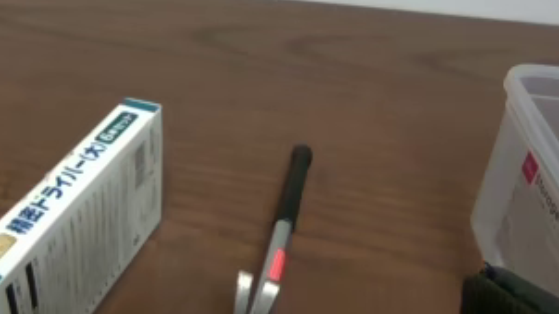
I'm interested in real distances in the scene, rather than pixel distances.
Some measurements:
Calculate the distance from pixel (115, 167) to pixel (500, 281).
20.0 centimetres

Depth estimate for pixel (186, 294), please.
30.8 centimetres

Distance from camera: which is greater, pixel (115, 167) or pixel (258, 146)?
pixel (258, 146)

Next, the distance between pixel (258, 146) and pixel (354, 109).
9.3 centimetres

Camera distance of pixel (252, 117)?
44.0 centimetres

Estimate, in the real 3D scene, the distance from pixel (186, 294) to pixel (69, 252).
8.1 centimetres

